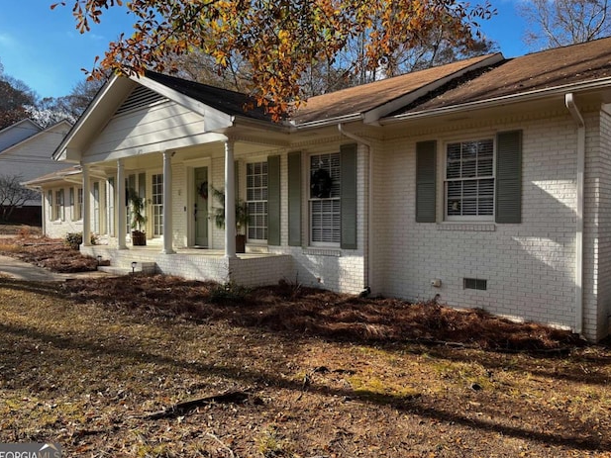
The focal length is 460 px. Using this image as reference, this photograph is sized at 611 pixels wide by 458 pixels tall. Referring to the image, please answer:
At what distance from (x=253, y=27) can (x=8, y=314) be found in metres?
5.60

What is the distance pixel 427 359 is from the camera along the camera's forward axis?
5.35m

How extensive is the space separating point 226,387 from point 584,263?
513 cm

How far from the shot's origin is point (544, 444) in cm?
330

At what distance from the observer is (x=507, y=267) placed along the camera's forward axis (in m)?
7.09

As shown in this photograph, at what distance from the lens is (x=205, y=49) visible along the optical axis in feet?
19.9

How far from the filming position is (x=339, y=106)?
9.51m

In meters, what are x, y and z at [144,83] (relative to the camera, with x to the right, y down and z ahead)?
(-3.68, -3.32, 10.47)

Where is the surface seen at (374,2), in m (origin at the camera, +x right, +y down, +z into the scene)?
(0.98, -3.20, 6.48)

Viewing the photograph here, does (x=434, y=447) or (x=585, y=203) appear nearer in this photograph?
(x=434, y=447)

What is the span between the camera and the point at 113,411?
3.76m

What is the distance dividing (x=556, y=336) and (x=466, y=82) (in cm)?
494

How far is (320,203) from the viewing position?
9390mm

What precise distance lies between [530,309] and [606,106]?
303 cm

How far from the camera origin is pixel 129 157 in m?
12.0

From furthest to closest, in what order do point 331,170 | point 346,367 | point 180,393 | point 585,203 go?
point 331,170 > point 585,203 > point 346,367 > point 180,393

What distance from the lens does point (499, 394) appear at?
14.1 ft

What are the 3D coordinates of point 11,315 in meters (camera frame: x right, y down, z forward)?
(-4.46, 1.31, 6.96)

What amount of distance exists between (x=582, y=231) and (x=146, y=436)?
19.7 ft

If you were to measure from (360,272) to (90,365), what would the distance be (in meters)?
4.95

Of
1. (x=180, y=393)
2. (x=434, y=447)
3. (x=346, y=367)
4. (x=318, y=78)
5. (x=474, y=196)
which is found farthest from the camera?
(x=318, y=78)

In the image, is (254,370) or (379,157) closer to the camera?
(254,370)

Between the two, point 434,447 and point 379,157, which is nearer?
point 434,447
